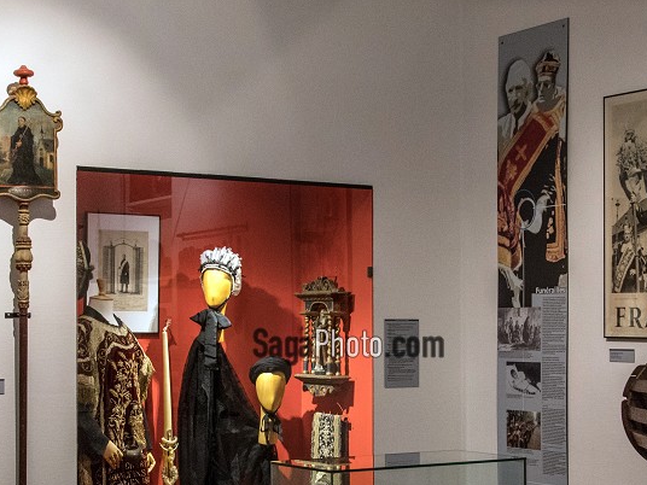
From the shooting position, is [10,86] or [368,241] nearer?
[10,86]

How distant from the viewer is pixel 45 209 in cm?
579

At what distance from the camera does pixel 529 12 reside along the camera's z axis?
6.67 m

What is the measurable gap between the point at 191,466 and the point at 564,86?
2.53 meters

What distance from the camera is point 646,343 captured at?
19.1 ft

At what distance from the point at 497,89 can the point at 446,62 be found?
15.4 inches

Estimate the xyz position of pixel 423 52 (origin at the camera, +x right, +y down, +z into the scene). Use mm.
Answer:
(522, -987, 7009)

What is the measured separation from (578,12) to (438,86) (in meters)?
0.96

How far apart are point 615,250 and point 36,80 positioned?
8.78ft

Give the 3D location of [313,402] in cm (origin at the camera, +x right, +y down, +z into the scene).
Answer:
(-5, 80, 658)

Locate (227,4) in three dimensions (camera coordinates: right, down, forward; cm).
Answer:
(-45, -113, 641)

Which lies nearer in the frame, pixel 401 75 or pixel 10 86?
pixel 10 86

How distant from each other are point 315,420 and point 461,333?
967 millimetres

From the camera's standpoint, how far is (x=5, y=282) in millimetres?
5674

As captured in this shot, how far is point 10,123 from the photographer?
559cm

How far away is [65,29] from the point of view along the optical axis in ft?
19.5

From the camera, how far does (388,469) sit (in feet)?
13.5

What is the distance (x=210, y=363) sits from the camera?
6.24 m

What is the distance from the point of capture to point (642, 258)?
585 centimetres

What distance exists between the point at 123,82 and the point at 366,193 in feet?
4.57
